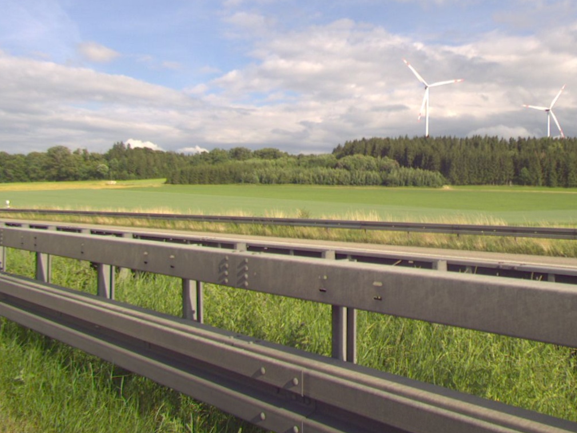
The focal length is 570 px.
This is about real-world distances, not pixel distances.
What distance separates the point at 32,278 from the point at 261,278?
197 inches

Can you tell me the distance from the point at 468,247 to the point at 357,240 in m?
4.63

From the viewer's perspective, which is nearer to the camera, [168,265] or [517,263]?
[517,263]

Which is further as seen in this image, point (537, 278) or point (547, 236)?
point (547, 236)

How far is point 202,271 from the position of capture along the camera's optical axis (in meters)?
13.4

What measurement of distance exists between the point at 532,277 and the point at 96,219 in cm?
3251

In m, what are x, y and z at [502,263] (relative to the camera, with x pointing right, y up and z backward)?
(5.14, -1.11, -13.22)

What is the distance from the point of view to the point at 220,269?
13.5 metres

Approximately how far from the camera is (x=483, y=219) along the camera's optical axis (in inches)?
698

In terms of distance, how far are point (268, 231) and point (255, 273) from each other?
11987 mm

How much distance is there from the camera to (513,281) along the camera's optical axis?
10366mm

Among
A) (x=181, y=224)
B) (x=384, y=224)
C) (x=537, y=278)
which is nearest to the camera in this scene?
(x=537, y=278)

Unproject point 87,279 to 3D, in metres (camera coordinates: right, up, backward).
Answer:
(-2.95, -0.89, -9.08)

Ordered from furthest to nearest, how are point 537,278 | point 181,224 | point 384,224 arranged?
point 181,224
point 384,224
point 537,278

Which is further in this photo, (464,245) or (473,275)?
(464,245)

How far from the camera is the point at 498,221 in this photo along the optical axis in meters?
17.6

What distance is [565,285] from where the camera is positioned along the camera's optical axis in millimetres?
9897

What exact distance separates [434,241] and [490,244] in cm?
186

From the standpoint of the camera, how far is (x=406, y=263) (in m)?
13.6

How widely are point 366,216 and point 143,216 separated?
15.7 metres

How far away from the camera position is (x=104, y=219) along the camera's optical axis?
36.7m

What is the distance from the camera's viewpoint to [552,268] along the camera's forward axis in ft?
39.6

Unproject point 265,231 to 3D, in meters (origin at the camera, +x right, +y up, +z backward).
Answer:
(-0.92, -0.63, -24.71)
